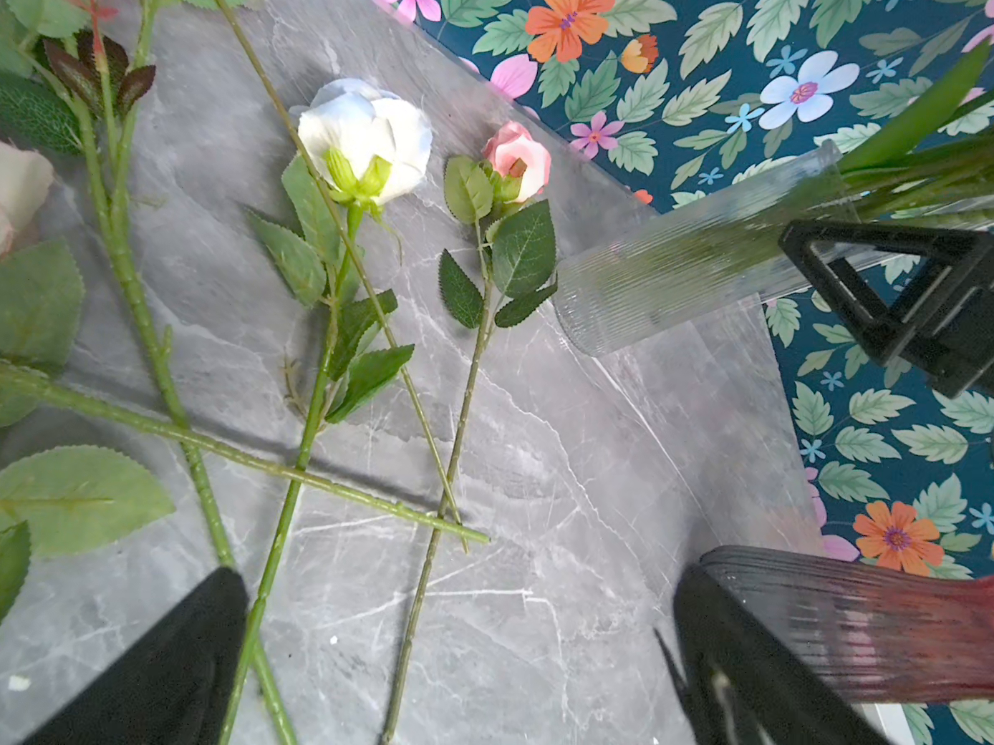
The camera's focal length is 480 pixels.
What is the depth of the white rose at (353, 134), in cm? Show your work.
True size ~ 6.9 cm
Edge pixels: (304, 111), (425, 169)
Apparent size = sqrt((425 - 304)**2 + (169 - 111)**2) = 134 px
Depth = focal length * true size / apparent size = 480 * 6.9 / 134 = 24.7 cm
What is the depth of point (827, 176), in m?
0.278
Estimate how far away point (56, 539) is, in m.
0.160
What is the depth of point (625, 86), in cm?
47.1
